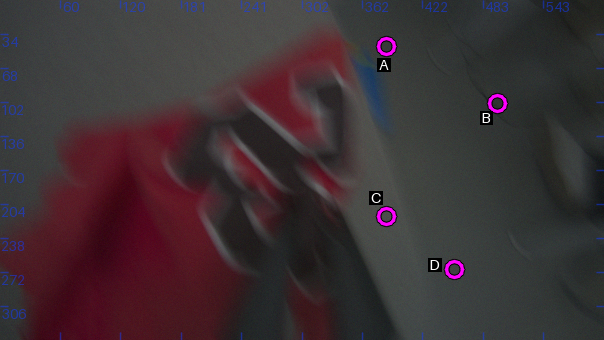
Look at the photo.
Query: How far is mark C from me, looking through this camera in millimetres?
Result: Depth: 227mm.
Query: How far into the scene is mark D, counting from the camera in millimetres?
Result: Mark D sits about 764mm away.
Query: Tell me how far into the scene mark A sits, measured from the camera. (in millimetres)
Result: I'd say 1035mm.
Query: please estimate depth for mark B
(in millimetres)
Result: Depth: 1056mm.
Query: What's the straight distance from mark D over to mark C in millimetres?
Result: Roughly 739mm in a straight line.
